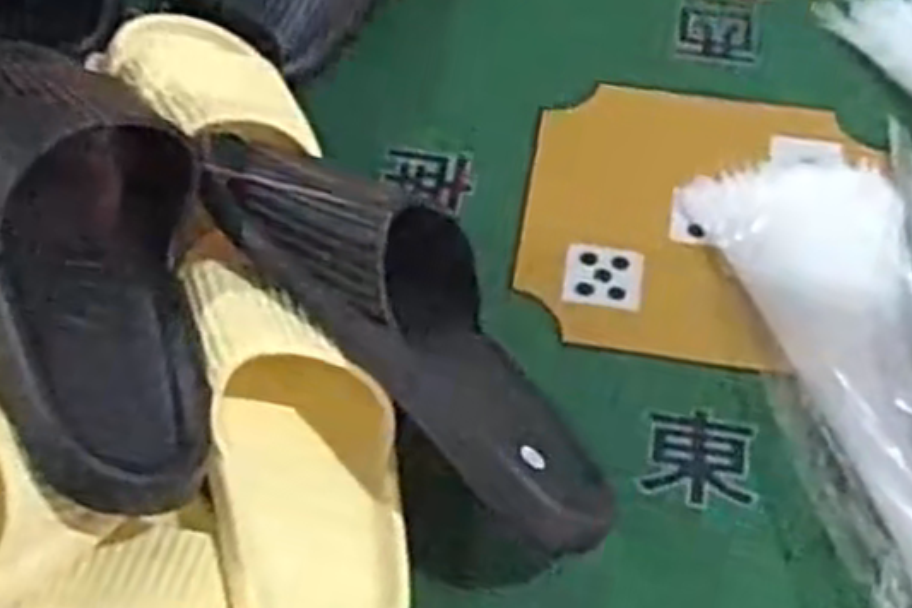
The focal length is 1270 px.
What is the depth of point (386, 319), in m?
0.545
